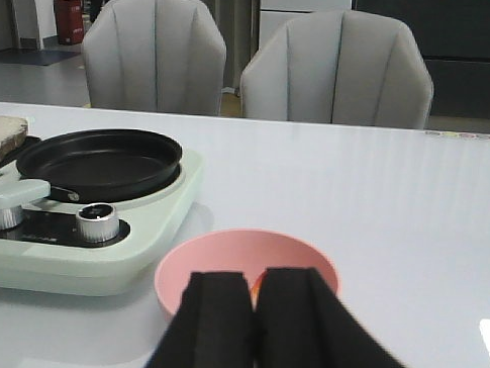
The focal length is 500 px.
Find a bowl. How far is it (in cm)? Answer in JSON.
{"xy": [249, 251], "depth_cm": 41.4}
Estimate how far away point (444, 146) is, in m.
0.81
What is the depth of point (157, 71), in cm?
181.3
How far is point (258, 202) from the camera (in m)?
0.60
